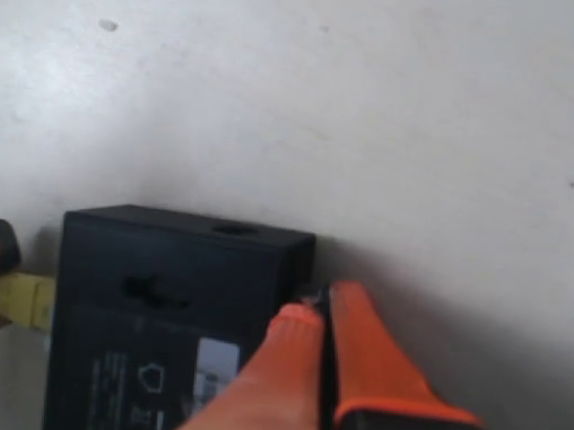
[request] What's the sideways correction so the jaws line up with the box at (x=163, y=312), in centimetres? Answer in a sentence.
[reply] The horizontal offset in the image from the tool tip to the box at (x=163, y=312) is 3.3 centimetres to the left.
